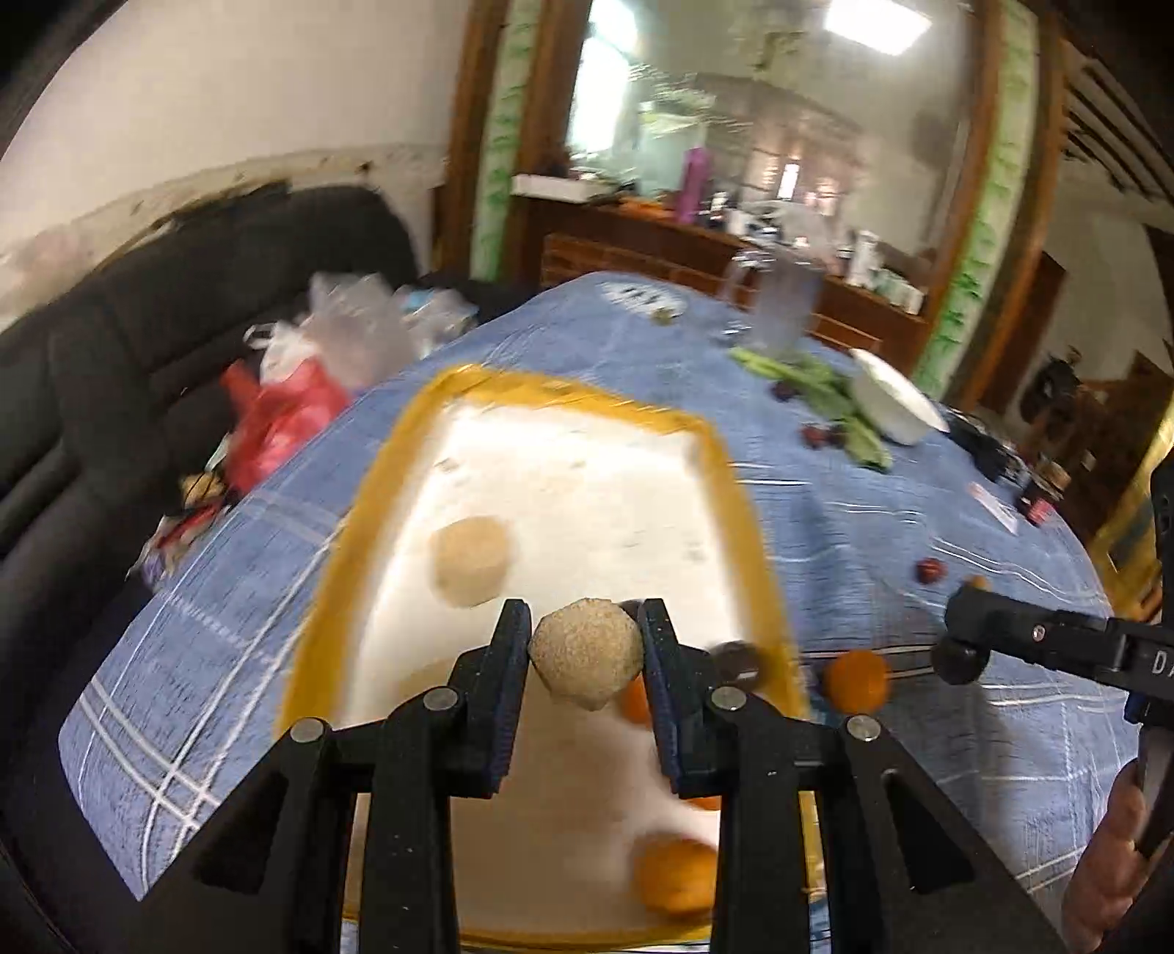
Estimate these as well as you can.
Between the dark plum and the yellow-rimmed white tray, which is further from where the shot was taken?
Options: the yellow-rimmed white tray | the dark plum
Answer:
the yellow-rimmed white tray
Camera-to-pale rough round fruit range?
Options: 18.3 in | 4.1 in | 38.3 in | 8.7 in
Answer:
4.1 in
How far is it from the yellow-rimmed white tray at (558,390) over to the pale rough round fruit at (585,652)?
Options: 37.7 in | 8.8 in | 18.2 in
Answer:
8.8 in
